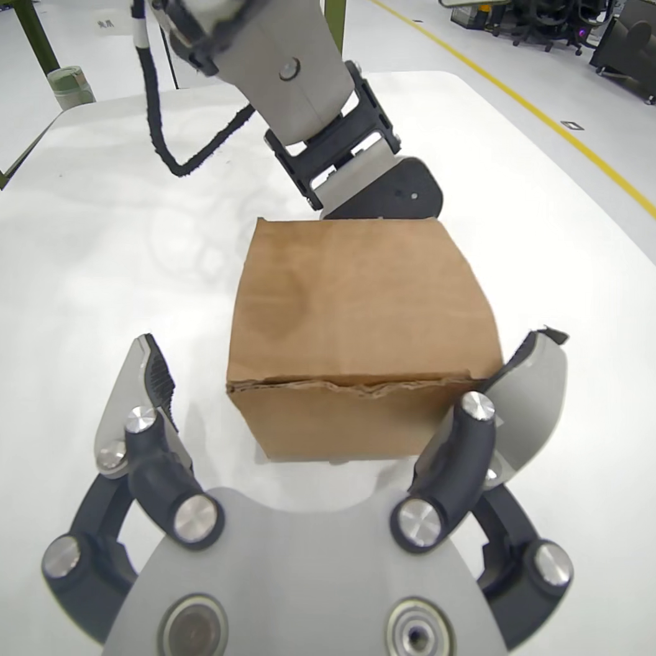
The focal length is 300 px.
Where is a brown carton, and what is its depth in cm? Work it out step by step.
Position in the image: (361, 327)
Opposite edges: (231, 339), (497, 339)
Size in the image = 497 - 231 = 266 px
Actual size: about 7.7 cm
Depth = focal length * actual size / size in the image = 300 * 7.7 / 266 = 8.7 cm
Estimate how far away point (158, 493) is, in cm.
6.2
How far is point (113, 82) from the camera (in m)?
2.102
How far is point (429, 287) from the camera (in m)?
0.095
